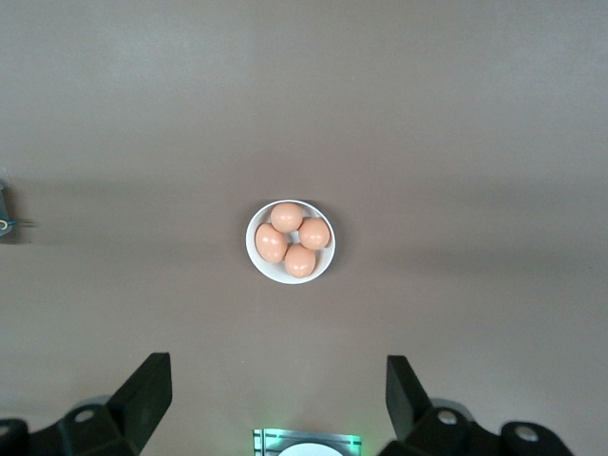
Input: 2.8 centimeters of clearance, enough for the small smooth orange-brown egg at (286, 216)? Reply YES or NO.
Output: NO.
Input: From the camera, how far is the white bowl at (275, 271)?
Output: 51.6 centimeters.
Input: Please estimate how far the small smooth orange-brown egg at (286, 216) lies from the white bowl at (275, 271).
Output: 9.0 centimeters.
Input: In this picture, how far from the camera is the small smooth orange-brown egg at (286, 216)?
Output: 47.1 centimeters.
